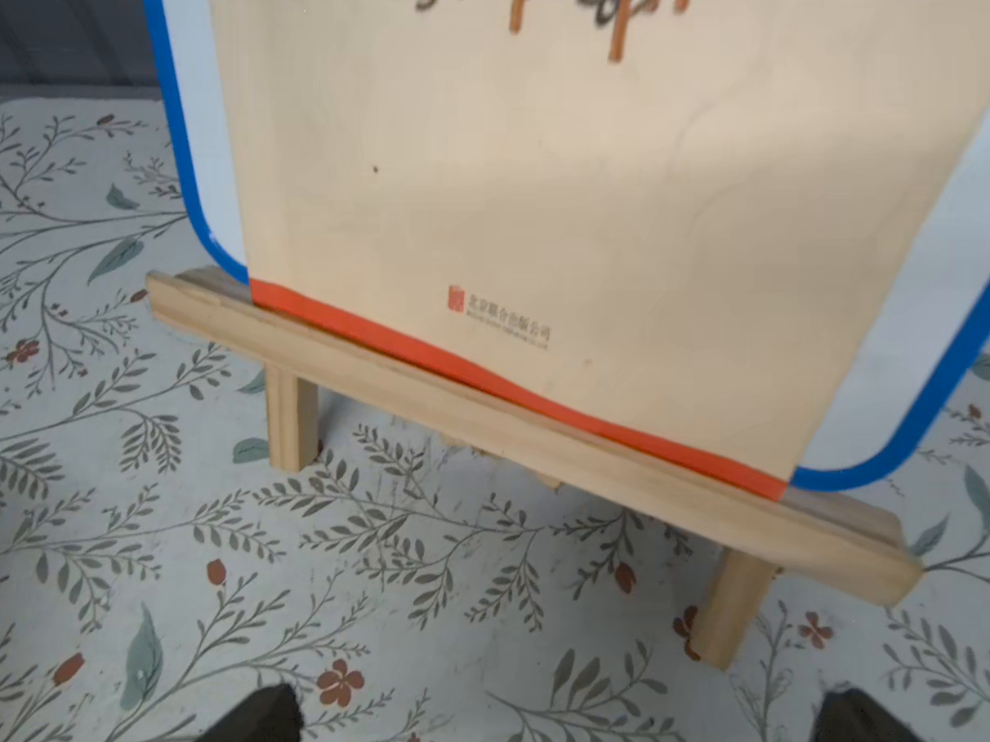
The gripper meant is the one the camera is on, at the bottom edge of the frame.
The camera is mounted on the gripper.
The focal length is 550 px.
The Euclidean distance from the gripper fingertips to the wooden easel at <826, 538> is 7.9cm.
